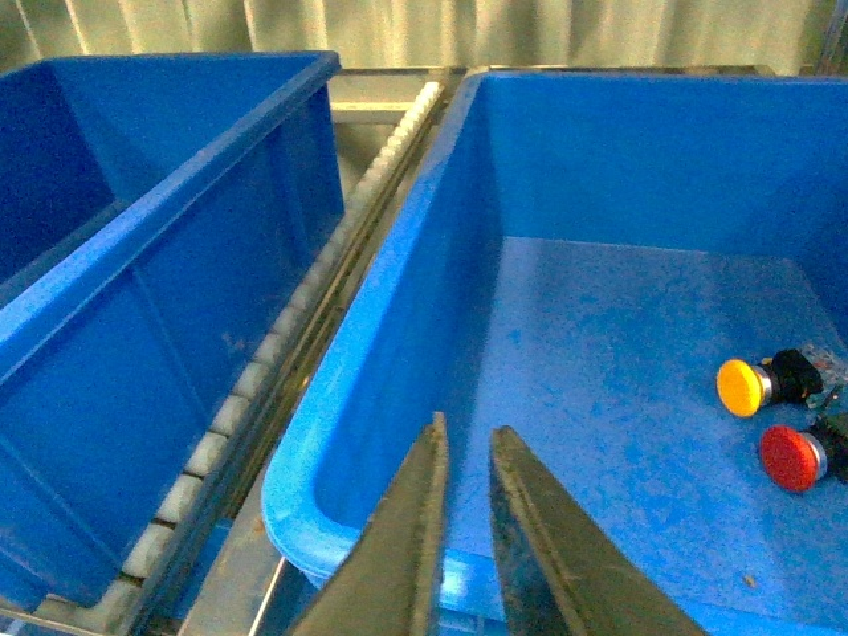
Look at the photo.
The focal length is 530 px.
Query: Planning a pinch grasp on the red button @ (791, 457): how wide is it? Report lengths in mm.
Result: I'd estimate 31 mm.
Query: what depth is the red button @ (791, 457) at
Report lengths in mm.
Result: About 314 mm.
